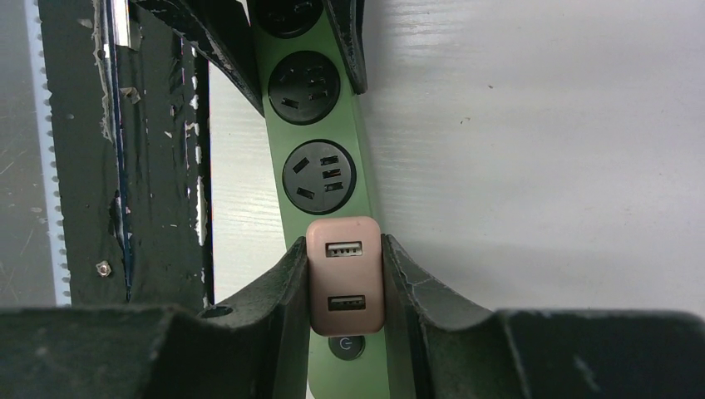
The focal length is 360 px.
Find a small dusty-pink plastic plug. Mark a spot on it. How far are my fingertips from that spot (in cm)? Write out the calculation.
Where the fingertips would meet: at (346, 241), depth ~ 15.0 cm
Small dusty-pink plastic plug: at (343, 238), depth ~ 12.5 cm
Ahead = object depth - fingertip depth = 12.5 - 15.0 = -2.5 cm
Right of the fingertips ~ -0.1 cm
Down from the fingertips ~ -0.3 cm
Straight-line distance = sqrt(ahead**2 + right**2 + down**2) = sqrt((-2.5)**2 + (-0.1)**2 + (-0.3)**2) = 2.5 cm
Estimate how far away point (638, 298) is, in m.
0.20
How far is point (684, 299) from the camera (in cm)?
19.6
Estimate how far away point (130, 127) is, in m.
0.24
